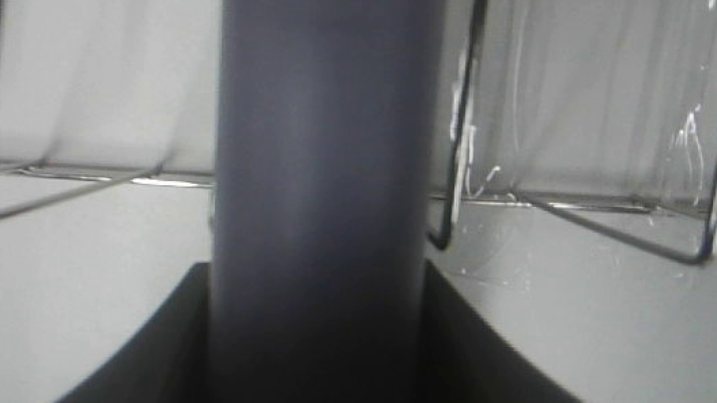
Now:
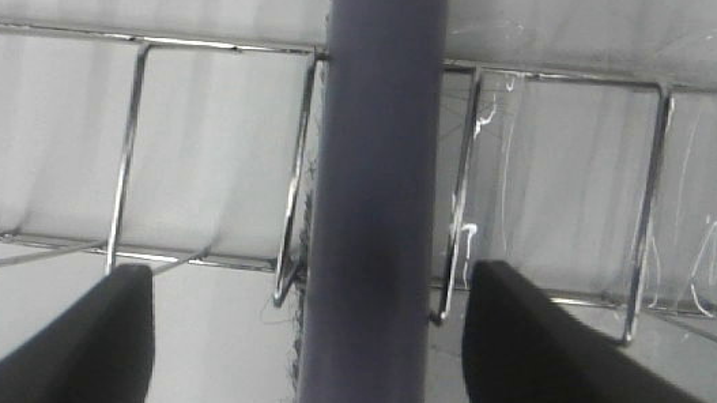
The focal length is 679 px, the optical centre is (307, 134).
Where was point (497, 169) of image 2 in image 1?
[507, 56]
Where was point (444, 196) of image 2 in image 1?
[444, 92]
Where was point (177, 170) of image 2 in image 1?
[120, 74]
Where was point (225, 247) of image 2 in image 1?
[180, 162]
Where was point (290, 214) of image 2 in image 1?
hidden
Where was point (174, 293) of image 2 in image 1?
[126, 220]
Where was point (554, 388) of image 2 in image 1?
on the gripper
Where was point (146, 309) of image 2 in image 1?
on the gripper
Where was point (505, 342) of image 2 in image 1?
on the gripper
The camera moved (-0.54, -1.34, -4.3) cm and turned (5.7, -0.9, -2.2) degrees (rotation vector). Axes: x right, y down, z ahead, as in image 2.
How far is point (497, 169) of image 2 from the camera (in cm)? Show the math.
Same point in image 1: (507, 56)
Lens distortion: small
Without the rotation = (507, 56) rotated by (-5.7, 0.9, 2.2) degrees = (519, 132)
Parallax in y = 132 − 169 = -37 px
Pixels from centre = 132 − 134 = -2 px
Depth = (focal length × move down − pixels from centre × move ahead) / parallax = (679 × (-1.34) − (-2) × (-4.3)) / (-37) = (-909.86 − 8.6) / (-37) = -918.46 / (-37) = 24.8 cm
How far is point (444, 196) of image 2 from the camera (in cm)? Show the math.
Same point in image 1: (444, 92)
Lens distortion: small
Without the rotation = (444, 92) rotated by (-5.7, 0.9, 2.2) degrees = (455, 165)
Parallax in y = 165 − 196 = -31 px
Pixels from centre = 165 − 134 = 31 px
Depth = (focal length × move down − pixels from centre × move ahead) / parallax = (679 × (-1.34) − 31 × (-4.3)) / (-31) = (-909.86 − (-133.3)) / (-31) = -776.56 / (-31) = 25.1 cm
